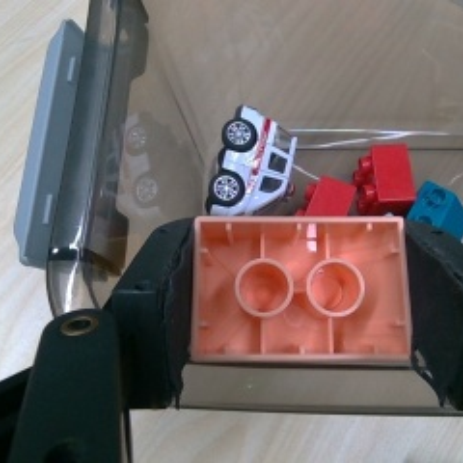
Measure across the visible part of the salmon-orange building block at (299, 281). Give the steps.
Real size: about 3.1 cm
Edge pixels: (299, 217), (299, 361)
Apparent size = 361 - 217 = 144 px
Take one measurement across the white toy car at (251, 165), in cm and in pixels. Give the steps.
Real size: about 3.7 cm
Edge pixels: (219, 157), (290, 175)
Apparent size = sqrt((290 - 219)^2 + (175 - 157)^2) = 73 px
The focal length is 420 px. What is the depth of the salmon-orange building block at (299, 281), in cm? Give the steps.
Distance = focal length * real size / apparent size = 420 * 3.1 / 144 = 9.0 cm
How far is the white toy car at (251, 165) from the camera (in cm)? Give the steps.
Distance = focal length * real size / apparent size = 420 * 3.7 / 73 = 21.3 cm
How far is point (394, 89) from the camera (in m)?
0.267
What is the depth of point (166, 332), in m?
0.074
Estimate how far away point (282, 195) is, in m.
0.216
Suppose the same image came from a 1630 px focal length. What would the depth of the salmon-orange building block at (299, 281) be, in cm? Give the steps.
Distance = focal length * real size / apparent size = 1630 * 3.1 / 144 = 35.1 cm
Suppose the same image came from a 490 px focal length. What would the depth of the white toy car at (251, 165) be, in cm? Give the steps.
Distance = focal length * real size / apparent size = 490 * 3.7 / 73 = 24.8 cm
